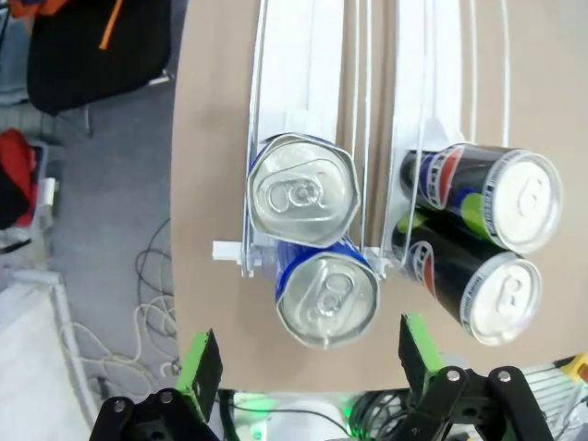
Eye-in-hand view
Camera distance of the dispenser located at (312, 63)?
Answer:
That's 10.3 inches.
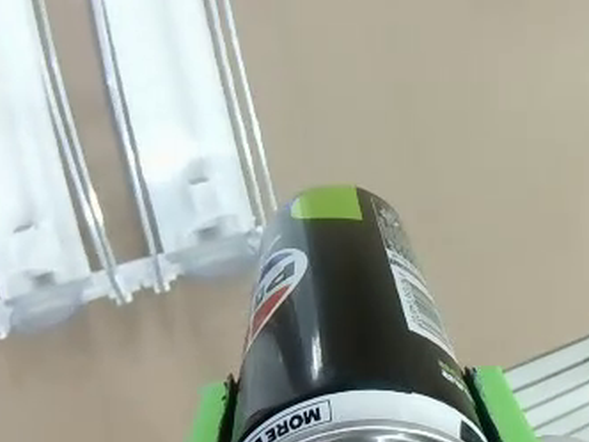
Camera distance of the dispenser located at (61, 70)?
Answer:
That's 15.8 inches.
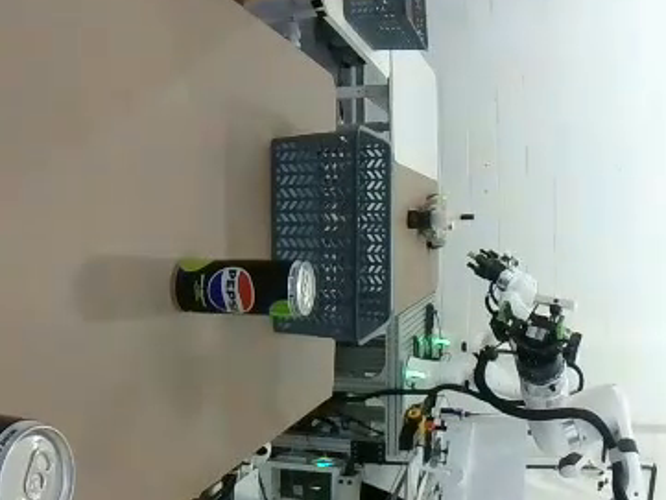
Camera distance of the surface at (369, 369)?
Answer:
That's 117.6 inches.
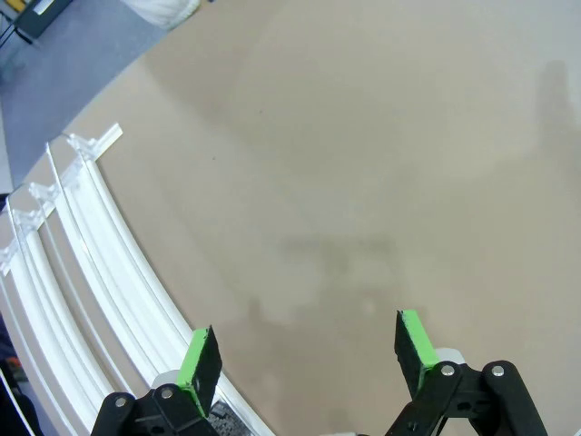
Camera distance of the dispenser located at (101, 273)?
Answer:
That's 10.5 inches.
